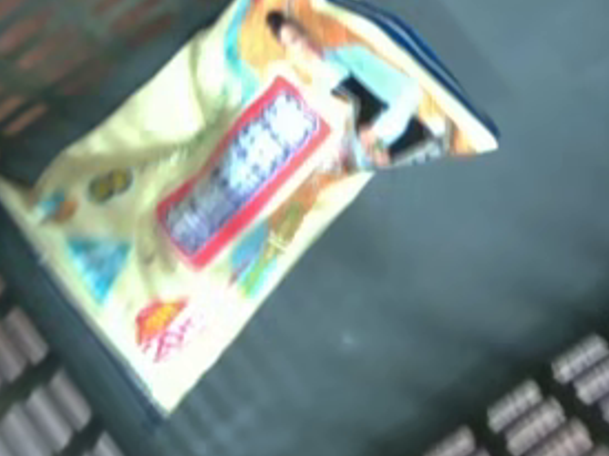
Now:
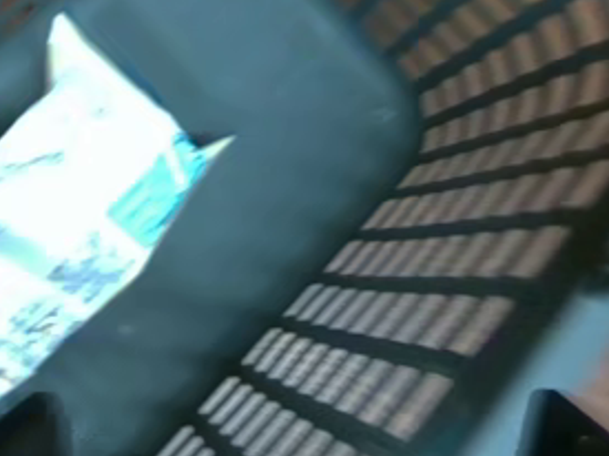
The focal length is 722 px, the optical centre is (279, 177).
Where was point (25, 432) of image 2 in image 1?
on the gripper
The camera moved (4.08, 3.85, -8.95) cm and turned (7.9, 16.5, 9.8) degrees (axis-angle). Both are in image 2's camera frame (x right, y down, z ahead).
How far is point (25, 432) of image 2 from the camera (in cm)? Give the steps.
Same point in image 1: it moves with the camera, so can't triangulate
Depth by eye ~ 8.4 cm
